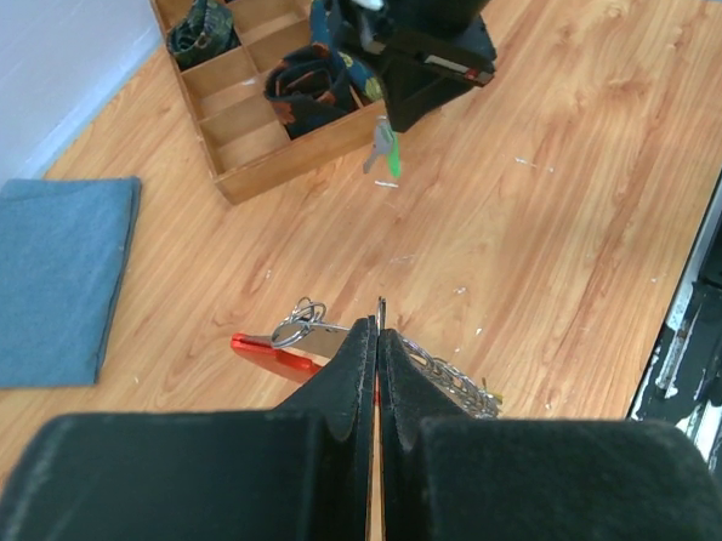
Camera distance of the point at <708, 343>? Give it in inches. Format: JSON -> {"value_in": 15.2}
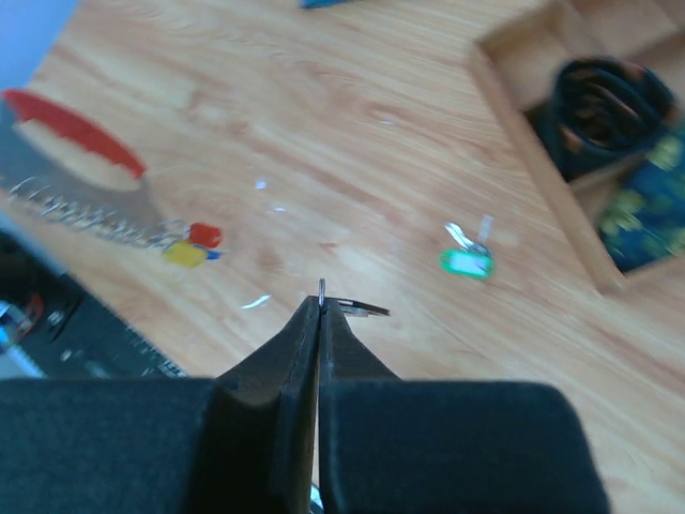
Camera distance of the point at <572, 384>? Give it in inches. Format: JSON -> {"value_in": 13.8}
